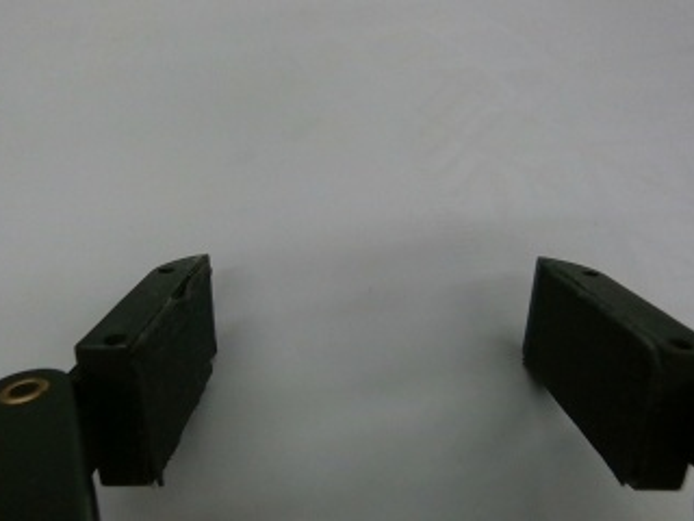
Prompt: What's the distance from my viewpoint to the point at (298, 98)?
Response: 15.3 cm

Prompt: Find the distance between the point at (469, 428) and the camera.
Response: 10.4 cm

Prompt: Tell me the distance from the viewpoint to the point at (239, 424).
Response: 10.3 cm

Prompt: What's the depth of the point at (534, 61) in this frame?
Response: 16.3 cm

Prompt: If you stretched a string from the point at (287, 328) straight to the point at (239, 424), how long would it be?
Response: 2.4 cm

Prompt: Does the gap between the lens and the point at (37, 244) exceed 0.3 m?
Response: no

